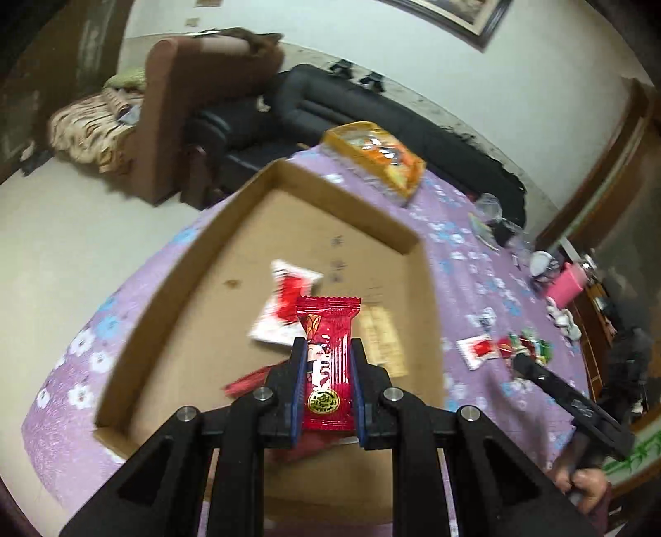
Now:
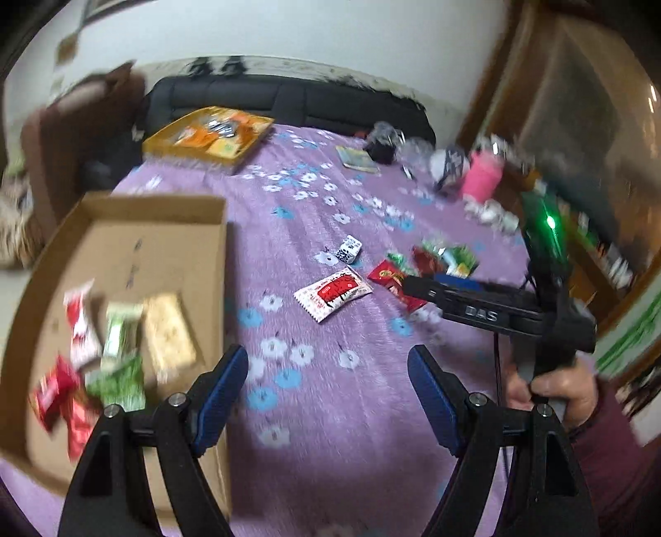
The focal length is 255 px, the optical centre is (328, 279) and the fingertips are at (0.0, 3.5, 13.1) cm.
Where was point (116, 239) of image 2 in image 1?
[307, 221]
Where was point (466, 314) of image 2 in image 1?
[572, 405]
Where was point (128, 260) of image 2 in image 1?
[326, 251]
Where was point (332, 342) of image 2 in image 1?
[475, 387]
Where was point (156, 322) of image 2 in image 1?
[375, 332]
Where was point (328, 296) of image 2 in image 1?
[479, 352]
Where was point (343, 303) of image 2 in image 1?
[483, 360]
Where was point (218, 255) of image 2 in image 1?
[412, 287]
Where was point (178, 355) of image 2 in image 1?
[394, 368]
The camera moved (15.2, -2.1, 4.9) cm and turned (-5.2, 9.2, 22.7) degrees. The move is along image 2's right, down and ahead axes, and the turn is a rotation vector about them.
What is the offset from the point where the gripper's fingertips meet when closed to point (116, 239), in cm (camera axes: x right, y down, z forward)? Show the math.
In image 1: (307, 221)
Lens distortion: too large to triangulate
Estimated depth ≈ 21.4 cm
Right of the camera ≈ -24.2 cm
Down from the camera ≈ -4.6 cm
Offset = (right, down, depth) - fingertips = (-24.2, -4.6, 21.4) - (0.0, 3.5, 13.1) = (-24.2, -8.1, 8.3) cm
Between the fingers? no
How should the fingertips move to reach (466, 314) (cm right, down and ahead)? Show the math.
In image 1: (572, 405)
Lens distortion: too large to triangulate
Estimated depth ≈ 15.3 cm
Right of the camera ≈ 9.3 cm
Down from the camera ≈ 2.4 cm
Offset = (right, down, depth) - fingertips = (9.3, 2.4, 15.3) - (0.0, 3.5, 13.1) = (9.3, -1.1, 2.2) cm
Between the fingers? no
